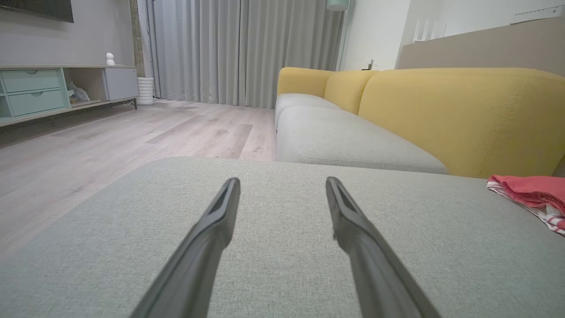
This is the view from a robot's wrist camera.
Estimate the distance that separates the cabinet at (53, 88) and the point at (298, 241). (in m) Roughly is fine.
Approximately 2.2 m.
Give me the depth of the point at (244, 140). (in m) Roughly is fine.
Estimated at 1.9 m.
Who's farther from the camera here, the cabinet at (53, 88) or the point at (315, 62)?
That's the point at (315, 62).
Measure the straight-line distance from the point at (144, 142) to the point at (190, 56). (in m) Roughly is fine.
Close to 2.4 m.
I'm trying to figure out if the point at (254, 17) or the point at (298, 241) is closer to the camera. Which?
The point at (298, 241), it seems.
